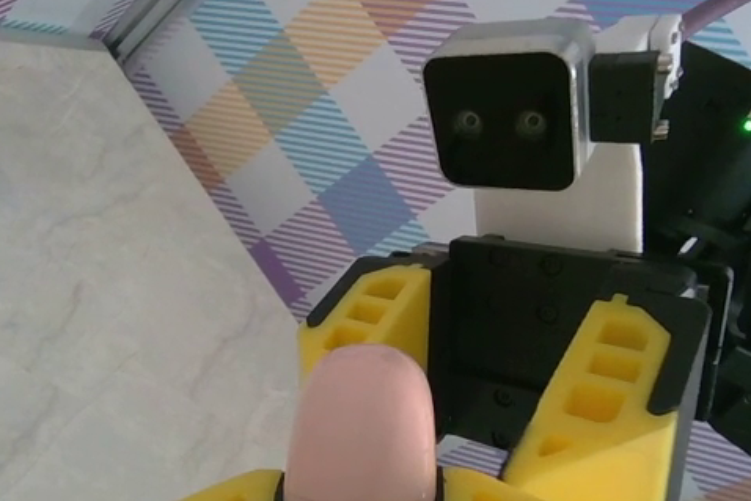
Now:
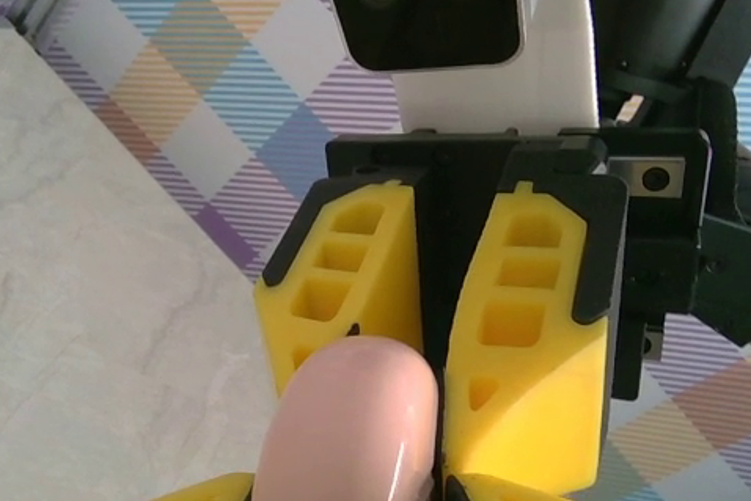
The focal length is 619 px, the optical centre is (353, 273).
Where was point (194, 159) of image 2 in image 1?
[256, 195]
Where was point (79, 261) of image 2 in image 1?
[143, 280]
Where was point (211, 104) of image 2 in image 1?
[281, 145]
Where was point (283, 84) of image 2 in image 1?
[354, 134]
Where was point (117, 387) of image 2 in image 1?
[165, 408]
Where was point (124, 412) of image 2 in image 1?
[170, 434]
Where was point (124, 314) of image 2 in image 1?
[179, 337]
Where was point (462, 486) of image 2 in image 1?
on the gripper
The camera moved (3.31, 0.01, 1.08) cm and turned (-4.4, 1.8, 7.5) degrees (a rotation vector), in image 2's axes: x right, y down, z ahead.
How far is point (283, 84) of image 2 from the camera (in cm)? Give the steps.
Same point in image 1: (354, 134)
Lens distortion: small
Without the rotation = (354, 134) rotated by (4.4, -1.8, -7.5) degrees = (313, 85)
Parallax in x = 313 - 283 = 30 px
Pixels from centre = 313 - 353 = -40 px
Depth = (focal length * move right - pixels from centre * move ahead) / parallax = (619 * 3.31 - (-40) * 1.08) / 30 = (2048.89 - (-43.2)) / 30 = 2092.09 / 30 = 69.7 cm
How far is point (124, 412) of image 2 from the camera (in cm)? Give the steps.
Same point in image 1: (170, 434)
Lens distortion: small
Without the rotation = (170, 434) rotated by (4.4, -1.8, -7.5) degrees = (172, 409)
Parallax in x = 172 - 124 = 48 px
Pixels from centre = 172 - 353 = -181 px
Depth = (focal length * move right - pixels from centre * move ahead) / parallax = (619 * 3.31 - (-181) * 1.08) / 48 = (2048.89 - (-195.48)) / 48 = 2244.37 / 48 = 46.8 cm
